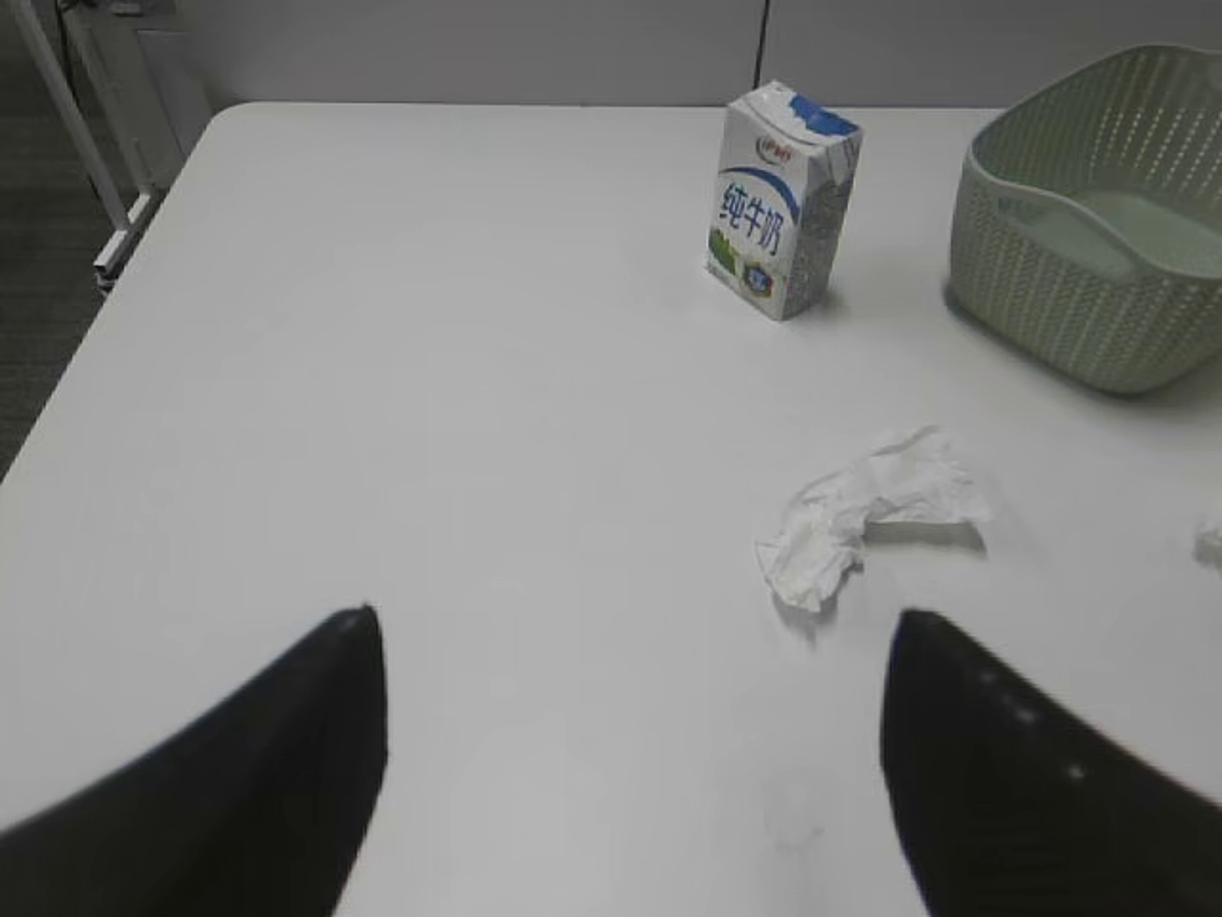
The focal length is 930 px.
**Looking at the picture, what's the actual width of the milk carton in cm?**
About 7.0 cm.

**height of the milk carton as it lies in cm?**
About 10.9 cm.

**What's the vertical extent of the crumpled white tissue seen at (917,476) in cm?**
About 2.1 cm.

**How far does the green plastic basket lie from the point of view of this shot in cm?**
About 43.8 cm.

